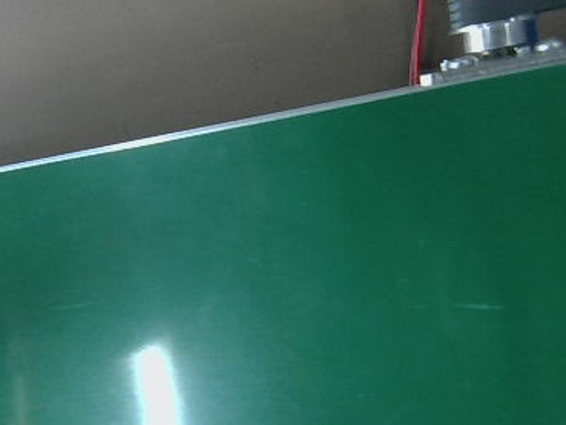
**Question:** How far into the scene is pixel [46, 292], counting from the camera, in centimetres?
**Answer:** About 24.9 cm.

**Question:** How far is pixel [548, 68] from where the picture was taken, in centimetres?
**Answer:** About 20.7 cm.

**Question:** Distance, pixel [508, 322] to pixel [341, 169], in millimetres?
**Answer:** About 70 mm.

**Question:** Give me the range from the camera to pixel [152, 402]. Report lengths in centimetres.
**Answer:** About 24.9 cm.

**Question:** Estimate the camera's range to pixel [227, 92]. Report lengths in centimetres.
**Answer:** About 29.3 cm.

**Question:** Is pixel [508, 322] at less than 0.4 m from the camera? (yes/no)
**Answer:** Yes.

